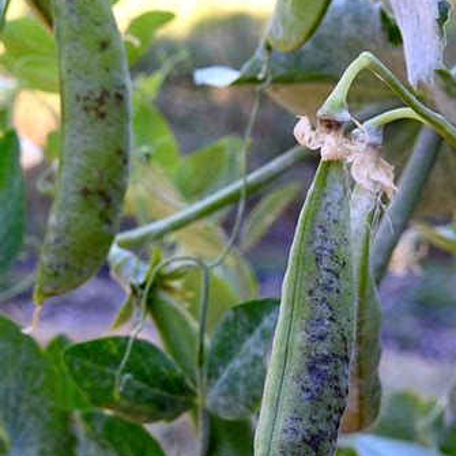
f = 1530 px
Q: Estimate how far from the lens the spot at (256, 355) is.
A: approximately 32.6 cm
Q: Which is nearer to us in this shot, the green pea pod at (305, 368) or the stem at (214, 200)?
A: the green pea pod
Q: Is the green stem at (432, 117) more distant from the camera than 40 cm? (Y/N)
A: N
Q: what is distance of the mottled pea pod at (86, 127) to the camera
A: approximately 30.7 cm
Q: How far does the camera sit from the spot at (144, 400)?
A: approximately 33.2 cm
